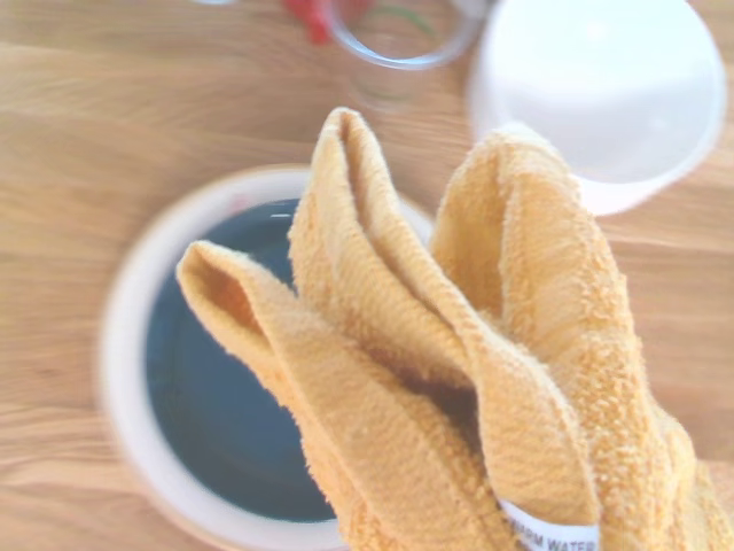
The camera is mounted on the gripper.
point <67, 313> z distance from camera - 18 inches
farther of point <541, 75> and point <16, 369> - point <541, 75>
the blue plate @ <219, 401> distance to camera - 18 inches
